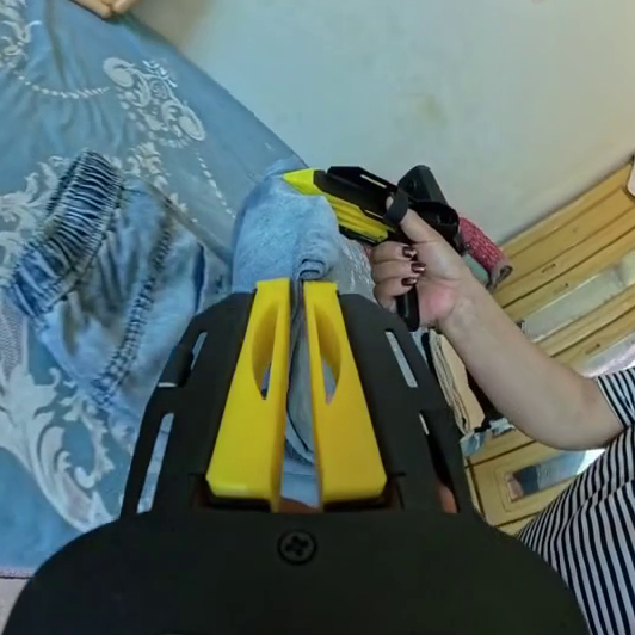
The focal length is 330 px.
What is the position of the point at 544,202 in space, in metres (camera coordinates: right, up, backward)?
(1.648, 0.795, -2.002)

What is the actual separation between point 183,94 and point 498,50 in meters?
1.296

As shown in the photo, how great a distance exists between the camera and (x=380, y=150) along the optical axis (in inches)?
55.12

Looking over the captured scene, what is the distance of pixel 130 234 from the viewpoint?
0.338 metres

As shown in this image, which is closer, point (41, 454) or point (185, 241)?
point (41, 454)

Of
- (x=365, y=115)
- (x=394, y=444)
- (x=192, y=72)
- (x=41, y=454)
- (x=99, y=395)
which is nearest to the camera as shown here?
(x=394, y=444)

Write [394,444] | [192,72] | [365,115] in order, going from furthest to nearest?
[365,115]
[192,72]
[394,444]

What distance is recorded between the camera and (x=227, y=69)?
37.02 inches

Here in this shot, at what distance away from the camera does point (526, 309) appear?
2134 mm

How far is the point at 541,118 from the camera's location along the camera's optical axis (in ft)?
4.496

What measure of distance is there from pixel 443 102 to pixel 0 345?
1639mm

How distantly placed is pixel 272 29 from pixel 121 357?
3.772 ft

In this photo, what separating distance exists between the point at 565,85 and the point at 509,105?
1.312 ft

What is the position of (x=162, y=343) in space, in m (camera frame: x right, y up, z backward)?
(-0.162, -0.028, -0.329)

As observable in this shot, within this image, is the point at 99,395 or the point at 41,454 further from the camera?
the point at 99,395

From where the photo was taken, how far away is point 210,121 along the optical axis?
80.0 centimetres

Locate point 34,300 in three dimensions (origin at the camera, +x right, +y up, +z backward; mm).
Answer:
(-258, 12, -237)

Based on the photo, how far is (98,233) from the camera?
29.4cm

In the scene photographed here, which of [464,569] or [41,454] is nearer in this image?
[464,569]

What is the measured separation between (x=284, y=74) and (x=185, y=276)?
1.024 metres

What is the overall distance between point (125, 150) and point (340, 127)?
3.345 ft

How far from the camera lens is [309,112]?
3.832 ft

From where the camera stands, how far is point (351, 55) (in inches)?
38.95
